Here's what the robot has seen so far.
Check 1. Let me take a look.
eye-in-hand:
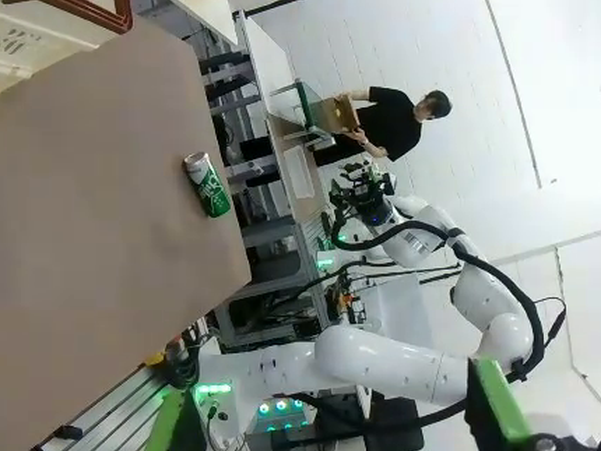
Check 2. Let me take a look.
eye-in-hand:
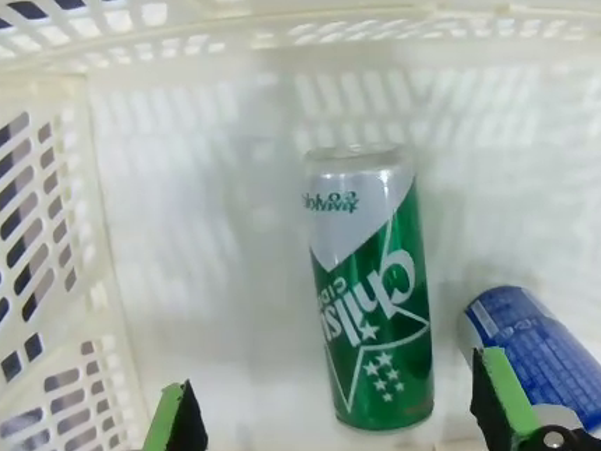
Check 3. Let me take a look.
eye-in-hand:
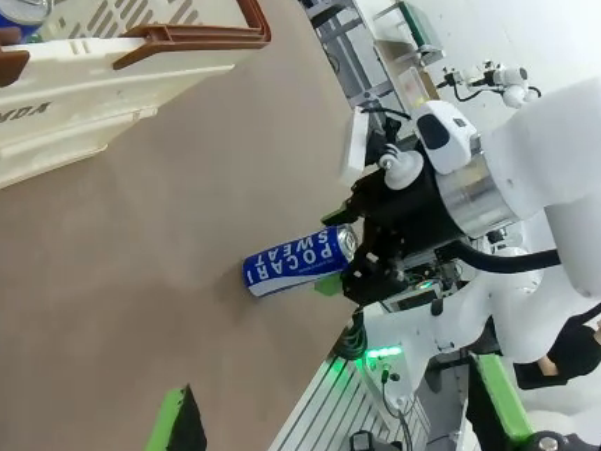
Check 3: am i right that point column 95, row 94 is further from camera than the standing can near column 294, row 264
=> No
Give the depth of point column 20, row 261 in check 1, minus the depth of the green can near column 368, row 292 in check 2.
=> 1.0 ft
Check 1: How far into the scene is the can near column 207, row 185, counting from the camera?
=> 3.3 ft
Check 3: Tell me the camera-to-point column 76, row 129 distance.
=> 1.0 ft
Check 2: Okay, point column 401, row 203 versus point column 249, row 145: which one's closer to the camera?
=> Point column 401, row 203
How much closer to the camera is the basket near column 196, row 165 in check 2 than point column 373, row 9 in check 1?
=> 10.0 ft
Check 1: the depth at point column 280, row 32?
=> 11.3 ft
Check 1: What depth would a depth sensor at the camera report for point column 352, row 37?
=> 11.1 ft
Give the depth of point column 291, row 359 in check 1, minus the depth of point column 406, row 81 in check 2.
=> 2.6 ft
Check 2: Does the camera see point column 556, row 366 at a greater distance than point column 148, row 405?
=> No
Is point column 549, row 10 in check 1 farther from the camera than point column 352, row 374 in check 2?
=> Yes
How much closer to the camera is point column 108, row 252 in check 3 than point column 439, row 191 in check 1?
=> 9.8 ft
